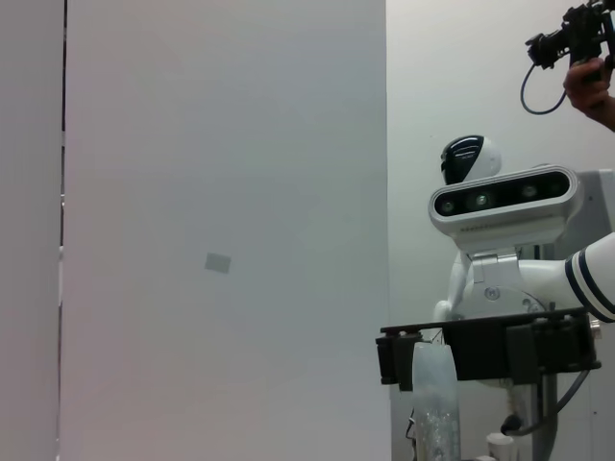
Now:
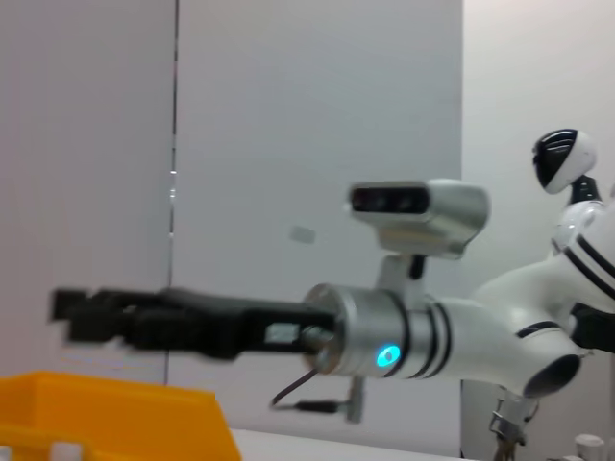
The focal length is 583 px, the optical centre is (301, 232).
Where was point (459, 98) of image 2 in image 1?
[384, 111]
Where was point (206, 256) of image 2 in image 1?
[104, 290]
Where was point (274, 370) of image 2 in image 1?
[188, 417]
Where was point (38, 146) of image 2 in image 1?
out of view
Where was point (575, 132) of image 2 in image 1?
[481, 138]
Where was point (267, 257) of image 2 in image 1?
[178, 289]
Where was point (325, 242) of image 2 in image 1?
[243, 270]
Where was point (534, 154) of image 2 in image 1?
[443, 160]
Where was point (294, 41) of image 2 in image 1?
[202, 45]
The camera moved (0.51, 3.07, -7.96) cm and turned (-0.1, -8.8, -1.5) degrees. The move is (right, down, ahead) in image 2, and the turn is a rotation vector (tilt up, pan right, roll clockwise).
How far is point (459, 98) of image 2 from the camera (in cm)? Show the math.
Match in image 1: (384, 111)
Lens distortion: small
Without the rotation = (384, 111) rotated by (0.1, 8.8, 1.5) degrees = (482, 109)
Parallax in x = 482 - 459 = 23 px
Pixels from centre = 482 - 301 = 181 px
Depth = (focal length × move right - pixels from centre × move ahead) / parallax = (583 × 0.51 - 181 × (-7.96)) / 23 = (297.33 - (-1440.76)) / 23 = 1738.09 / 23 = 75.6 cm
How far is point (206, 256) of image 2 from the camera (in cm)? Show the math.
Match in image 1: (104, 290)
Lens distortion: small
Without the rotation = (104, 290) rotated by (0.1, 8.8, 1.5) degrees = (198, 283)
Parallax in y = 283 - 256 = 27 px
Pixels from centre = 283 - 232 = 51 px
Depth = (focal length × move down - pixels from centre × move ahead) / parallax = (583 × 3.07 - 51 × (-7.96)) / 27 = (1789.81 - (-405.96)) / 27 = 2195.77 / 27 = 81.3 cm
